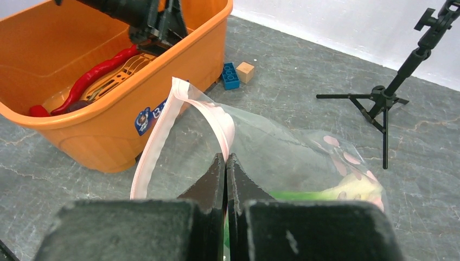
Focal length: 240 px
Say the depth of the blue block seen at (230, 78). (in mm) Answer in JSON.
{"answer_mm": 499}
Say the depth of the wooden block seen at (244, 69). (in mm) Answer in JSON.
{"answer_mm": 500}
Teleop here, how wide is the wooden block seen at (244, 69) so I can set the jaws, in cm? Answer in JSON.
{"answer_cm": 4.1}
